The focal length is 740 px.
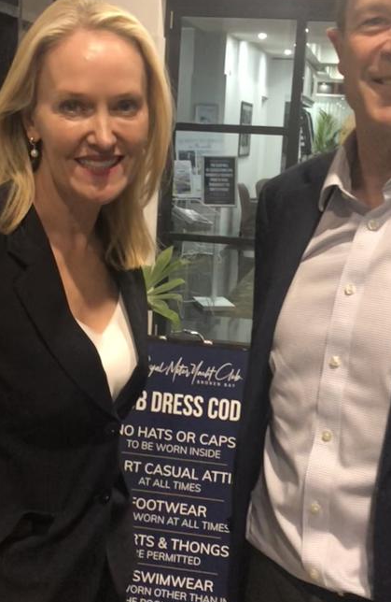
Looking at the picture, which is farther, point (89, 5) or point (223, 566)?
point (223, 566)

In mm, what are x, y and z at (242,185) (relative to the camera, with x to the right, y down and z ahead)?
(226, -558, 3573)

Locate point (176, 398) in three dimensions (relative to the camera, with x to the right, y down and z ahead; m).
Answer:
(-0.06, 0.31, 2.34)

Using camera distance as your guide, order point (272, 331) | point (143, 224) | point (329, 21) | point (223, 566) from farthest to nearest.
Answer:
point (329, 21), point (223, 566), point (143, 224), point (272, 331)

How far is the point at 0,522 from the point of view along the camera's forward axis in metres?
1.26

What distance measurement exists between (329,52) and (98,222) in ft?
6.83

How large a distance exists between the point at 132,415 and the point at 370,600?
4.20 feet

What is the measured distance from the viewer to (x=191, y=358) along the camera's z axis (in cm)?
236

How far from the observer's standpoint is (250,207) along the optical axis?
11.7 ft

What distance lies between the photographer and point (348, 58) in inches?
44.6

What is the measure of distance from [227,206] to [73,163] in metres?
2.33

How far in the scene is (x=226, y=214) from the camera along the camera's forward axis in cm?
363

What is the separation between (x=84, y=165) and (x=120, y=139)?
0.08 metres

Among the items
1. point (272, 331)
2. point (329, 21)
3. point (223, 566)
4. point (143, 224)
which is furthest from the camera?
point (329, 21)

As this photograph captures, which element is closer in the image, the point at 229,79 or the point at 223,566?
the point at 223,566

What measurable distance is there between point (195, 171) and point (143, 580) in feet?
6.41

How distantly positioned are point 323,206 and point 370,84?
25 centimetres

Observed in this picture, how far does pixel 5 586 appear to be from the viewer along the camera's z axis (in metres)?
1.28

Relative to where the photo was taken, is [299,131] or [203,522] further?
[299,131]

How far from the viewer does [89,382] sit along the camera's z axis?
129cm

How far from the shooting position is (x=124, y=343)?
4.74 ft

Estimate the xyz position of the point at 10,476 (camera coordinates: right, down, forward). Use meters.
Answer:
(-0.31, 0.30, 1.27)

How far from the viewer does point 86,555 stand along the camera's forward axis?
1361mm
